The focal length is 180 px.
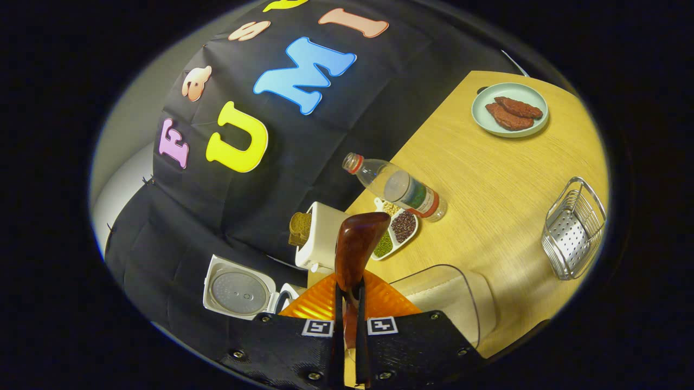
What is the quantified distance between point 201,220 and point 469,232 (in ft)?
4.358

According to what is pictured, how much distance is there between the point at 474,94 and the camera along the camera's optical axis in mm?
318

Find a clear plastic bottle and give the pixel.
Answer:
(398,187)

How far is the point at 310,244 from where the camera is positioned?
40.3 cm

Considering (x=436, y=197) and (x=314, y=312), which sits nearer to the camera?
(x=314, y=312)

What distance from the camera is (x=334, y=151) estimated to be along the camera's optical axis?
665mm

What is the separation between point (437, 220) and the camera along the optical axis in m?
0.314

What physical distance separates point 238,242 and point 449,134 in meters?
1.257

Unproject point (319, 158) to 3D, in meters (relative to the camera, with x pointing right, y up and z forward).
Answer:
(-0.118, 0.179, 0.685)

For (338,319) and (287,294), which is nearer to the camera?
(338,319)

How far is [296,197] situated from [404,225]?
55.7 cm

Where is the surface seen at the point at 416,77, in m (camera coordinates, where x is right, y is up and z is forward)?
(0.249, 0.503, 0.451)

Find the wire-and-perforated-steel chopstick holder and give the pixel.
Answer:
[574, 227]

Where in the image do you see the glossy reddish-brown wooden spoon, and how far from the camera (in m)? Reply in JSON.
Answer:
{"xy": [355, 244], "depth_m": 0.089}

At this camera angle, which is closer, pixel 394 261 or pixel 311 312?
pixel 311 312

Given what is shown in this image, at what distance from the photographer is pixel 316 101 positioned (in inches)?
21.22

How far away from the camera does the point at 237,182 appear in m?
0.723

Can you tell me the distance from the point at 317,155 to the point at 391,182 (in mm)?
490

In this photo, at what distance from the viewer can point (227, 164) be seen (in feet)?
2.165

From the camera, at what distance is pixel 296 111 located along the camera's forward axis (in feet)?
1.850
